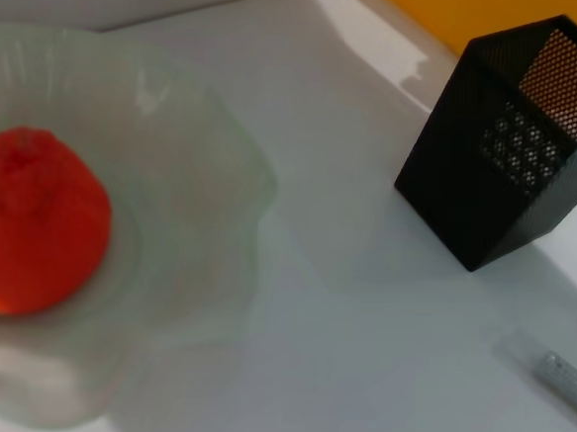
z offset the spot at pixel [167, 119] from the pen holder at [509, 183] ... 0.045 m
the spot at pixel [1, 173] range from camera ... 0.242 m
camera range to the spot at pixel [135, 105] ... 0.343 m
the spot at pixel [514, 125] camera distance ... 0.281 m
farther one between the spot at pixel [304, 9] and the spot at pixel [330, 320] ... the spot at pixel [304, 9]
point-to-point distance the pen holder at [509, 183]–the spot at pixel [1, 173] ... 0.228 m
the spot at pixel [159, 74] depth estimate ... 0.344 m
